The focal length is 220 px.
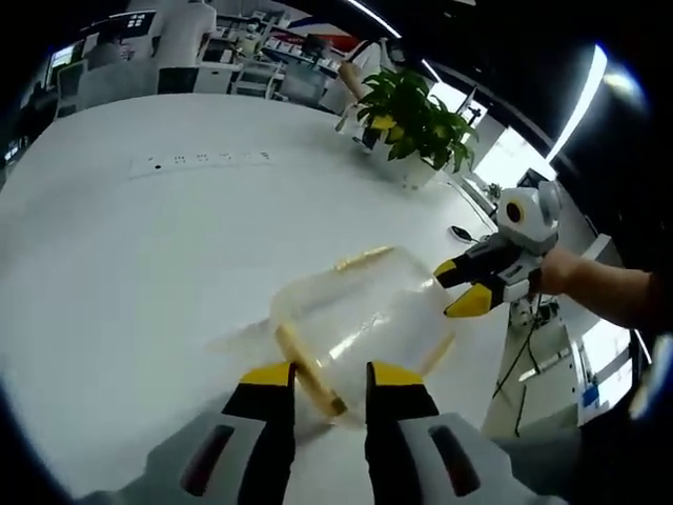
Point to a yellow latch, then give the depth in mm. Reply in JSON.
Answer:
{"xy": [308, 367], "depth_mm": 115}

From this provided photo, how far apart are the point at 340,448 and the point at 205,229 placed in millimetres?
261

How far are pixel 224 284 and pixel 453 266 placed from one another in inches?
9.96

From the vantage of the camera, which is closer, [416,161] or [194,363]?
[194,363]

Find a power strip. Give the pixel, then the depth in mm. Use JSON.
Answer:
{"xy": [200, 160], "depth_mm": 298}

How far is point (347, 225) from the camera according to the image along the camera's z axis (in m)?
0.350

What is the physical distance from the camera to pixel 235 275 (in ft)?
0.681

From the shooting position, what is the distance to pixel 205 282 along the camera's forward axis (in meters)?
0.186

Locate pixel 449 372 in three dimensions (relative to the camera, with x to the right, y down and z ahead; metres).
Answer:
(0.157, 0.154, 0.244)

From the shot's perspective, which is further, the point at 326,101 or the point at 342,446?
the point at 326,101

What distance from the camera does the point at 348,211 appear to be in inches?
14.93

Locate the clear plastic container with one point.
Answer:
(363, 316)

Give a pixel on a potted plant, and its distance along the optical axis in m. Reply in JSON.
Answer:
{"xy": [412, 105], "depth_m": 0.449}

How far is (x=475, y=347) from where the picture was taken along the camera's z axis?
30.3cm

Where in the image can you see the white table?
[126, 263]

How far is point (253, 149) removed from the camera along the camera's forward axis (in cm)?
39.0

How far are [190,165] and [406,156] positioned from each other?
1.644ft

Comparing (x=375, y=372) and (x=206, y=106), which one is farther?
(x=206, y=106)

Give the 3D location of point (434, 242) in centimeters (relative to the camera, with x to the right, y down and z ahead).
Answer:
(23.2, -3.9, 47.3)

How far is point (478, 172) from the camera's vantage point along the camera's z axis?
406.4cm

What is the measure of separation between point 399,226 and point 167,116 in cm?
63.9

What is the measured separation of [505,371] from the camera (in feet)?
5.109
